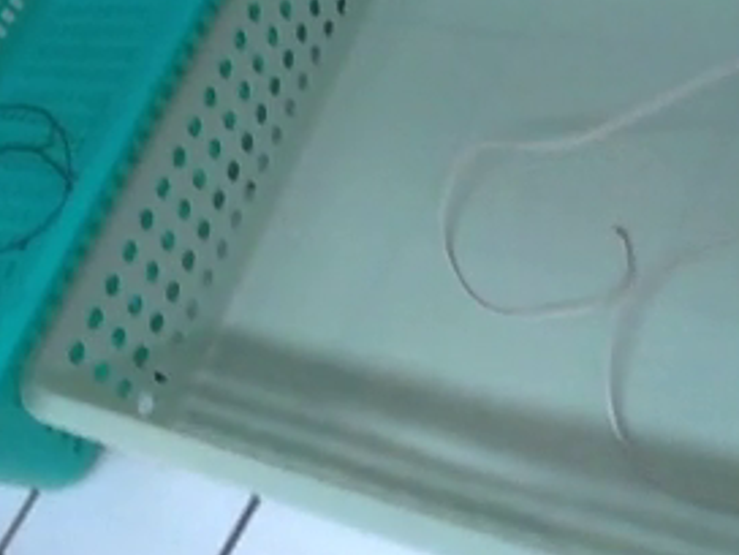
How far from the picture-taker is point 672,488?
0.355 m

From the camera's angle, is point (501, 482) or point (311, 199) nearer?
point (501, 482)

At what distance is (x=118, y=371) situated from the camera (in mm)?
404

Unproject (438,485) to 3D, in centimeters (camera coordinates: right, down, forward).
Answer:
(2.3, 7.3, 38.3)

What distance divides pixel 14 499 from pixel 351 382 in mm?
160

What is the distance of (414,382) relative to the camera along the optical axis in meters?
0.408

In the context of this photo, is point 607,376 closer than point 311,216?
Yes

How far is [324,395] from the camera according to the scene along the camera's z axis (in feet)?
1.375

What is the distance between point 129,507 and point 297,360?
0.091 m

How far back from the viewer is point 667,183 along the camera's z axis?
1.352ft

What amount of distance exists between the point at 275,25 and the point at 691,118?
0.169m

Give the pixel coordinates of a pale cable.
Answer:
(628,284)

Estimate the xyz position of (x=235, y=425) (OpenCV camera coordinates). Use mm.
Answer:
(-54, 59, 427)

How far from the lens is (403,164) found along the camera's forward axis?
0.463m

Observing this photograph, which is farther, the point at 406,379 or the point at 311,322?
the point at 311,322

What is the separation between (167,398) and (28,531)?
8.6cm

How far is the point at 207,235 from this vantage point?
43.9 centimetres

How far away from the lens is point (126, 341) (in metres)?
0.406
